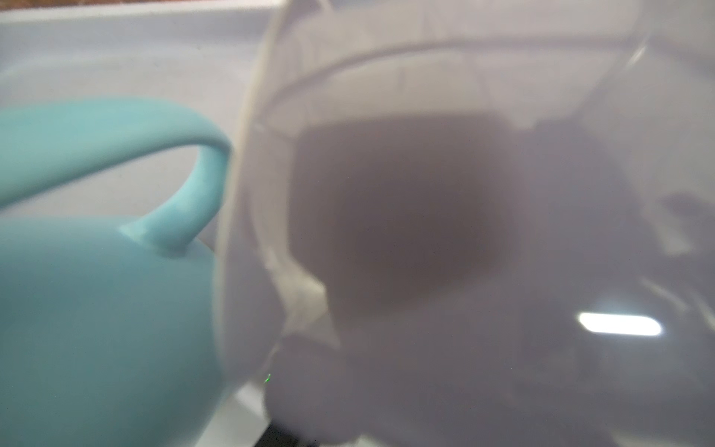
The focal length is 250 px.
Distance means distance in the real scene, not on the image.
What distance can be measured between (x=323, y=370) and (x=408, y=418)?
0.182 feet

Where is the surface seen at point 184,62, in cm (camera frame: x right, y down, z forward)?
(-6.5, -5.7, 9.5)

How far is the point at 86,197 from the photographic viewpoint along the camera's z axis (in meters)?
0.091

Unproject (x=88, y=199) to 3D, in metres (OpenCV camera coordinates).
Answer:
(-0.097, -0.008, 0.091)

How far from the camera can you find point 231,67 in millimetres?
97

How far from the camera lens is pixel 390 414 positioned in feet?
0.288

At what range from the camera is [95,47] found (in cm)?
9.0

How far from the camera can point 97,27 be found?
87 mm

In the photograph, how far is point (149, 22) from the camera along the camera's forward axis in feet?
0.290

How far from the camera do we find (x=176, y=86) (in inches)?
3.76

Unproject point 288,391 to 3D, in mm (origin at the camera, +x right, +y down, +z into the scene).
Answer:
(-29, 67, 107)

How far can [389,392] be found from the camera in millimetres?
104

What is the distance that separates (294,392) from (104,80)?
13.4 cm

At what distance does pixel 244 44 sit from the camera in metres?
0.096
